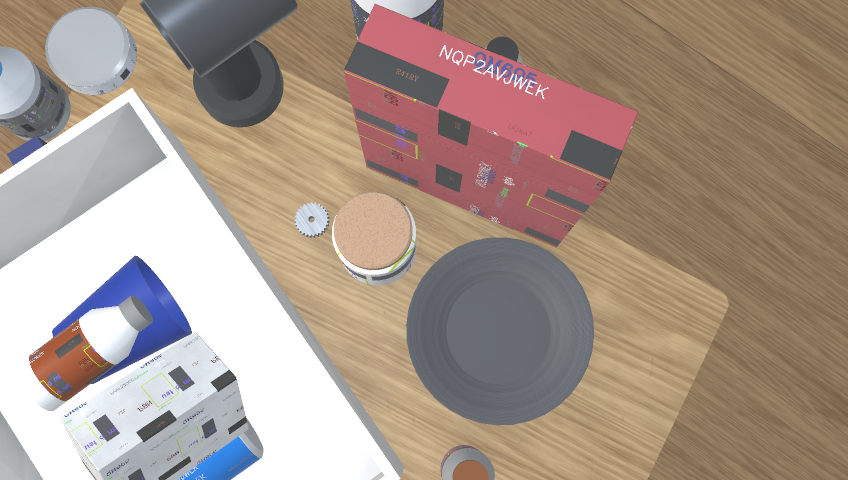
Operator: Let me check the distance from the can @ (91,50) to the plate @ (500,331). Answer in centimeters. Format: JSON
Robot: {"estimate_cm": 49.6}
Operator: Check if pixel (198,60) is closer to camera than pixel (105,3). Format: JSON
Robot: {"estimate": true}
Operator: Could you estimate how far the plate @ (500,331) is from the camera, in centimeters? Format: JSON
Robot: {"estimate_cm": 98.9}
